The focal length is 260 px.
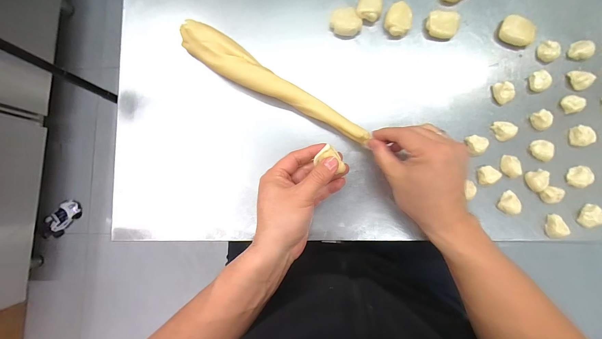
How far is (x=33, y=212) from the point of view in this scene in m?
0.990

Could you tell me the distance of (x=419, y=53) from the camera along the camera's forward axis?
386mm

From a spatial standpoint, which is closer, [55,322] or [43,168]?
[43,168]

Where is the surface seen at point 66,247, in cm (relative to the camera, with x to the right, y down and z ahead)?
(-103.2, 34.0, 115.4)

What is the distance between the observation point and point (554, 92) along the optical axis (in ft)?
1.213

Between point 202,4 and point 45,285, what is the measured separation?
138.2 cm

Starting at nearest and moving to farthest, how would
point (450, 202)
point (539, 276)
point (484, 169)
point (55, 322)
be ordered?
point (450, 202) < point (484, 169) < point (55, 322) < point (539, 276)

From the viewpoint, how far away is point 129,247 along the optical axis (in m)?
1.167

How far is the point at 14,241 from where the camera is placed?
36.14 inches

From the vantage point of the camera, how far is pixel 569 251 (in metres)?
1.204

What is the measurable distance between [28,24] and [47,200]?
679 millimetres

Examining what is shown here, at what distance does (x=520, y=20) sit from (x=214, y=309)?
53.6 centimetres

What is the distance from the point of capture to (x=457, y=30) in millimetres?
381

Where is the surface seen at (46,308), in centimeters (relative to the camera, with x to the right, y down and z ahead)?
(-107.7, 58.7, 110.9)

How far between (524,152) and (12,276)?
146.7 centimetres

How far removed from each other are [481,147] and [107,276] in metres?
1.437

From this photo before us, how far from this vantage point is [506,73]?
1.229 feet

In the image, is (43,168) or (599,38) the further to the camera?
(43,168)

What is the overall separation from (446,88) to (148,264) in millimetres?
1324

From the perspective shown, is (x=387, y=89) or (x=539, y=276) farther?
(x=539, y=276)

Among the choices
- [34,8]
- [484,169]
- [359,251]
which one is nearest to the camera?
[484,169]

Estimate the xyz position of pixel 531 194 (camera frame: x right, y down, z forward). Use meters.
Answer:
(0.312, 0.034, 0.355)

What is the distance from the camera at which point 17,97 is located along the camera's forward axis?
0.995 meters
